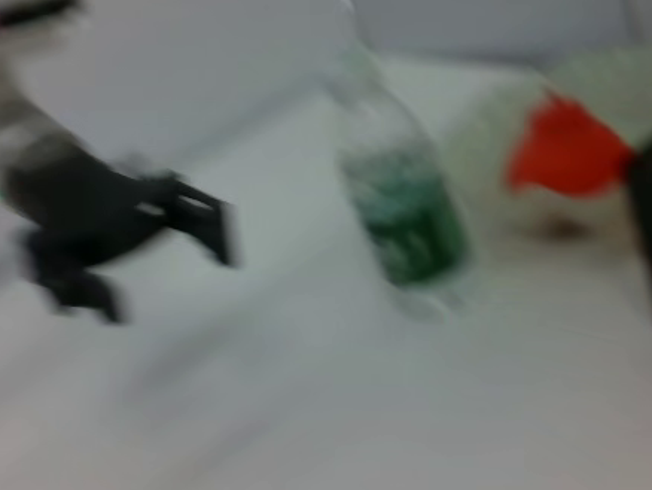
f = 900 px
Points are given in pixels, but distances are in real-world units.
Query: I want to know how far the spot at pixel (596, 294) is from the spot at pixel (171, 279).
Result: 410 mm
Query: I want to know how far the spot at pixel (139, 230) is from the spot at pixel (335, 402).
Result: 159 mm
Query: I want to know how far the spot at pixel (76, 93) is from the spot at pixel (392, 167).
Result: 522 mm
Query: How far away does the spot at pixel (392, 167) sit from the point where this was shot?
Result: 528 mm
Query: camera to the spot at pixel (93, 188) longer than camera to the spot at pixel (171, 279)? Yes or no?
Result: no
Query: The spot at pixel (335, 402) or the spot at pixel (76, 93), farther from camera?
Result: the spot at pixel (76, 93)
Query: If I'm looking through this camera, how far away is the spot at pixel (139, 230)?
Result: 537 mm
